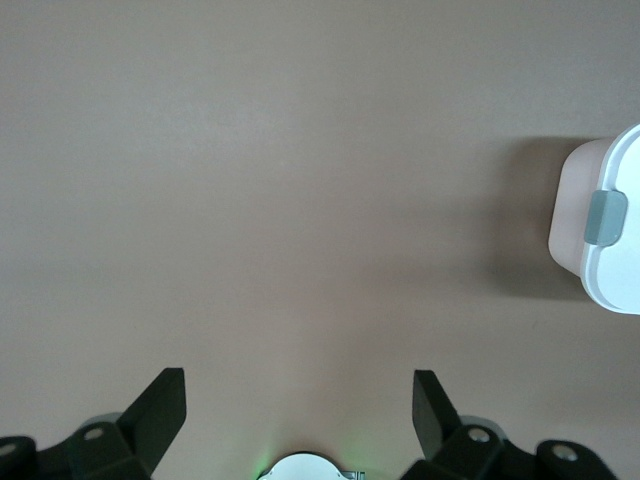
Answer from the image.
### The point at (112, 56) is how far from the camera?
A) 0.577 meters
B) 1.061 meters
A

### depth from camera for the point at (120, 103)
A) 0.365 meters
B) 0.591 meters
B

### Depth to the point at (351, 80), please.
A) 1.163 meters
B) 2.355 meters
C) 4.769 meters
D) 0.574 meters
D

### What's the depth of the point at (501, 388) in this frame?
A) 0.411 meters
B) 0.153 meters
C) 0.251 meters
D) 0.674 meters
D

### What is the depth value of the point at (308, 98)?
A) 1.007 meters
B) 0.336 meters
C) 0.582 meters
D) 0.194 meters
C

